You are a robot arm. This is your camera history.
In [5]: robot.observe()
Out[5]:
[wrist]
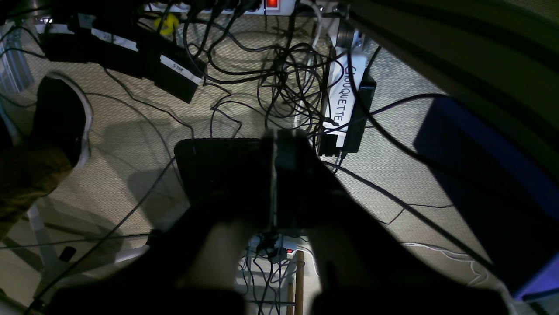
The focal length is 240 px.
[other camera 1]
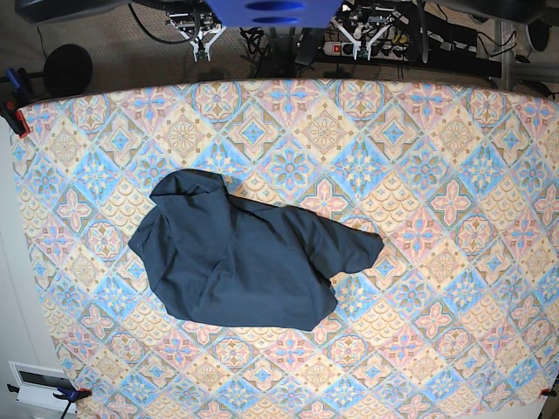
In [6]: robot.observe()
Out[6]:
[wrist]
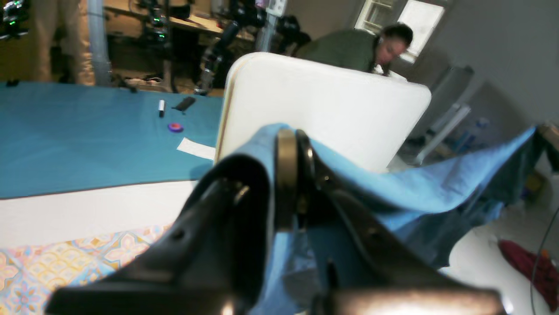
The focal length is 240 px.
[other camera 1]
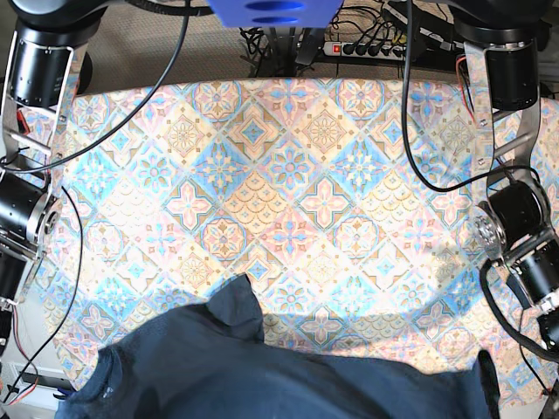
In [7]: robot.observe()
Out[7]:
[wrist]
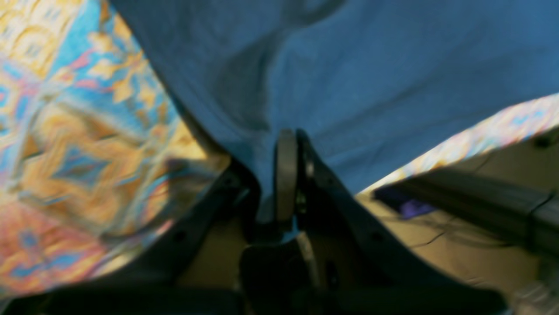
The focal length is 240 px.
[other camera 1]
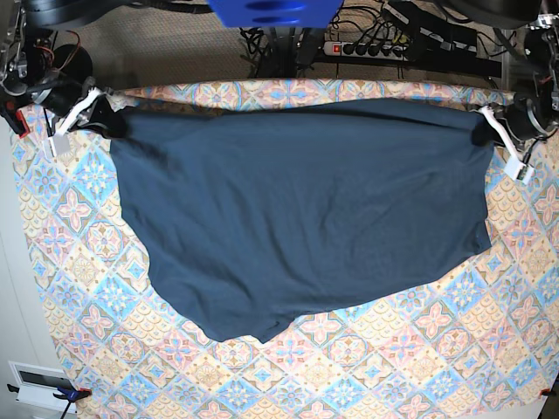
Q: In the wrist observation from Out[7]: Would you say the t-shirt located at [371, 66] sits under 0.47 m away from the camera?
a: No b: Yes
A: b
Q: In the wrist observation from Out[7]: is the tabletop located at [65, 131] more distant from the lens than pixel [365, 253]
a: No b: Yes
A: b
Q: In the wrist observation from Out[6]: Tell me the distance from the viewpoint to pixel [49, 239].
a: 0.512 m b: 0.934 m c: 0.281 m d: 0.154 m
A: a
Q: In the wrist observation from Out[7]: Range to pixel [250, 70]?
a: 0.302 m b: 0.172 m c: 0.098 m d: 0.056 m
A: b
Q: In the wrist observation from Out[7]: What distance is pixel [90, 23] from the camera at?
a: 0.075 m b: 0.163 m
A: b
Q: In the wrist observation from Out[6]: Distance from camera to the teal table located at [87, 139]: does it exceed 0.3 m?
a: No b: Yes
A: b
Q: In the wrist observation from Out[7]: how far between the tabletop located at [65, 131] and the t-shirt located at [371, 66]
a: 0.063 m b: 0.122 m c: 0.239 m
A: c
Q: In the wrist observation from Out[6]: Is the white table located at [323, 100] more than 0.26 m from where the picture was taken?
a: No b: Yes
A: b
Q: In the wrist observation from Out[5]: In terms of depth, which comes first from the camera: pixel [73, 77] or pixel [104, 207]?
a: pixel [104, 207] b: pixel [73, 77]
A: b
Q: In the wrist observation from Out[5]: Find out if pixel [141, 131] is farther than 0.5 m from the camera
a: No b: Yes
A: b
